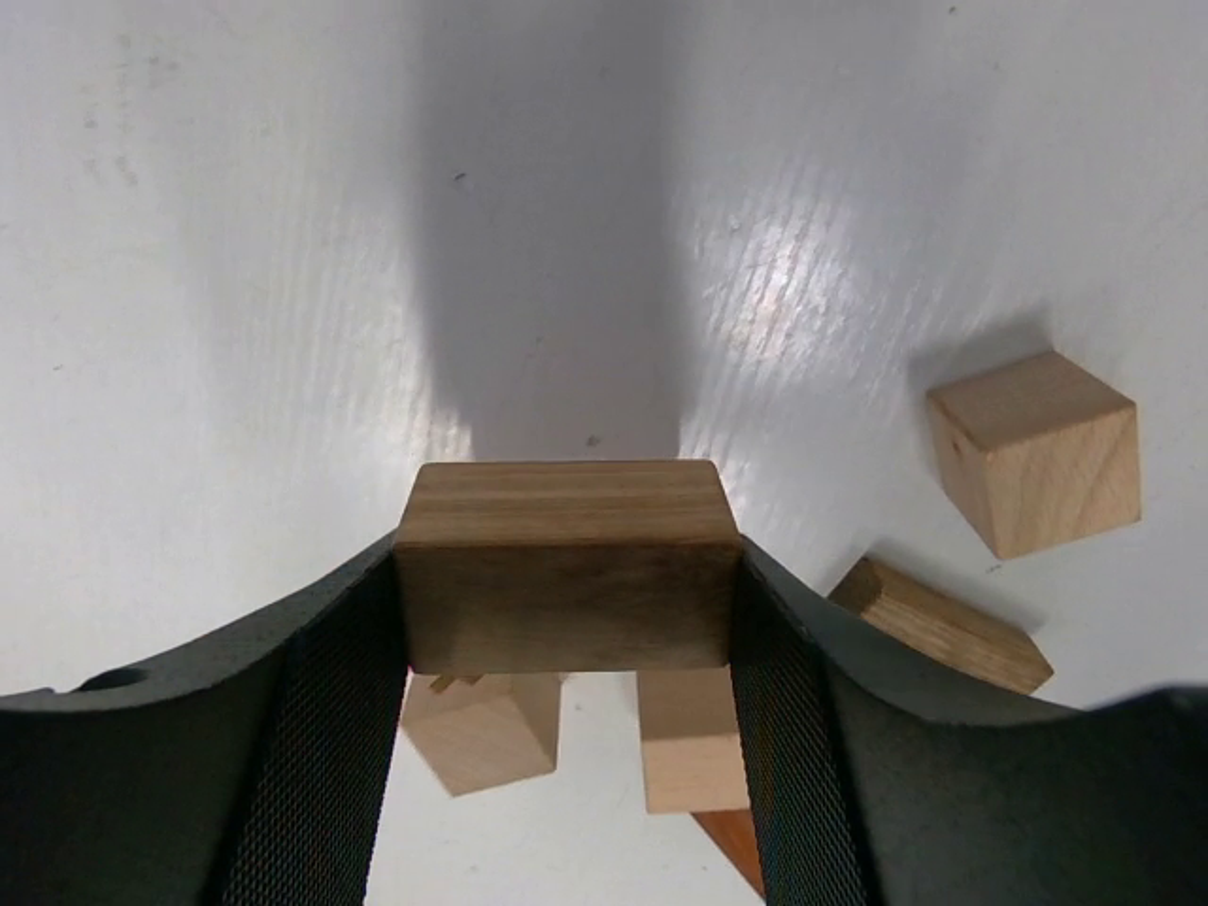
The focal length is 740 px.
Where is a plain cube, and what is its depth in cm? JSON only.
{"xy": [484, 731], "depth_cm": 18.0}
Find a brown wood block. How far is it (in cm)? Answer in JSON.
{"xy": [538, 567], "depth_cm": 12.5}
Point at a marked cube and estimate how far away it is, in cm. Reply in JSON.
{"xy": [693, 772], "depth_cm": 18.9}
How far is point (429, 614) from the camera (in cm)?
12.9
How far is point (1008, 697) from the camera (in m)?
0.071
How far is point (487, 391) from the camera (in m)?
0.168
